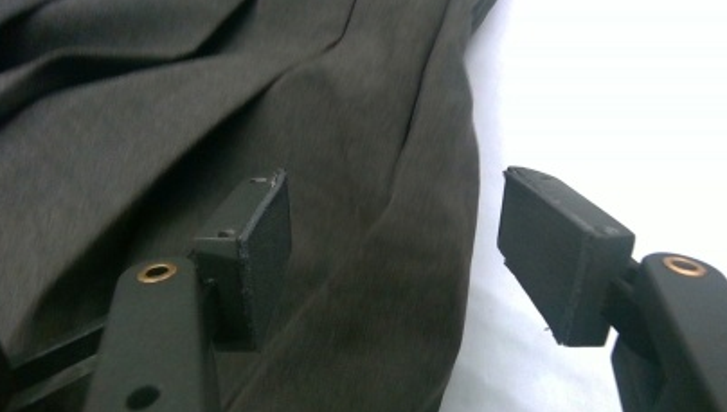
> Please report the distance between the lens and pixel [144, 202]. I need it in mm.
146 mm
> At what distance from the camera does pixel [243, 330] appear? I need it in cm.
7.6 cm
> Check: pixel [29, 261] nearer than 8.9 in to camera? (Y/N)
Y
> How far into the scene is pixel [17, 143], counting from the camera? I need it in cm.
15.3 cm
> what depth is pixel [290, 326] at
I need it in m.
0.113 m
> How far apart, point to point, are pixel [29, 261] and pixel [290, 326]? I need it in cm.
8.4 cm
